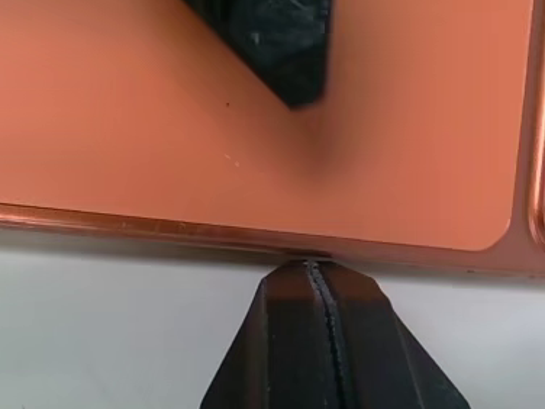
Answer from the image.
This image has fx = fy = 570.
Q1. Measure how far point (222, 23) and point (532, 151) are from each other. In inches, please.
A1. Roughly 2.6 inches.

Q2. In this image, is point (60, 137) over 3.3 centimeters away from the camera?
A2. Yes.

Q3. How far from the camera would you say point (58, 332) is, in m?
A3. Roughly 0.087 meters.

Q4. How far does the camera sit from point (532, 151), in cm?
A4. Roughly 11.2 centimeters.

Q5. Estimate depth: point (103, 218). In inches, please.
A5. Roughly 3.2 inches.

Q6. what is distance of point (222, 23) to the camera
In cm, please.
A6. Roughly 8.1 centimeters.

